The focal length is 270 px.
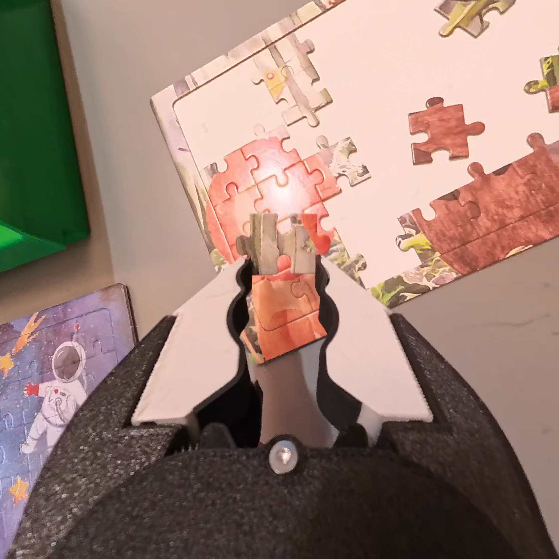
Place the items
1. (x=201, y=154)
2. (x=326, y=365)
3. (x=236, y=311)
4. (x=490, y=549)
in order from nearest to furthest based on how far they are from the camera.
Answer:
(x=490, y=549)
(x=326, y=365)
(x=236, y=311)
(x=201, y=154)

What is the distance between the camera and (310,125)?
182mm

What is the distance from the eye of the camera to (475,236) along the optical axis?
5.93 inches

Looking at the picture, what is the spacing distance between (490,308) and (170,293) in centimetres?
19.8

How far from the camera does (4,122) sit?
0.166 meters

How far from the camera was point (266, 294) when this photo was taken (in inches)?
6.81

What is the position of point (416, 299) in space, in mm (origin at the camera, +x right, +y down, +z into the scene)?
(80, 12, 154)

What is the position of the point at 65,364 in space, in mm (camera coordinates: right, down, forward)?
(-152, 61, 194)

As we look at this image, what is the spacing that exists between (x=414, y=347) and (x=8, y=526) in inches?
11.49

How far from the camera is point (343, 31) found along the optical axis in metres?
0.186

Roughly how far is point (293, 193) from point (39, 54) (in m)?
0.230

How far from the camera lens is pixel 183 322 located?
0.297 ft

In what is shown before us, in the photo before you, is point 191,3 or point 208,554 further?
point 191,3

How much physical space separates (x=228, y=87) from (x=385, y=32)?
0.367 feet

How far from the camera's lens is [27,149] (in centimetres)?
17.6

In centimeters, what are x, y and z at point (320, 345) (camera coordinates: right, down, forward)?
(2.5, 4.0, 16.2)

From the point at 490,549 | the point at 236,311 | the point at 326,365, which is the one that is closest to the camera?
the point at 490,549

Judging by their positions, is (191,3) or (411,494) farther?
(191,3)

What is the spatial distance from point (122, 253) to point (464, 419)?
0.218 metres

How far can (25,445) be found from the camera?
0.192 m

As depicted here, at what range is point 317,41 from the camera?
18.9 centimetres

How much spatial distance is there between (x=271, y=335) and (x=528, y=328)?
0.142 meters
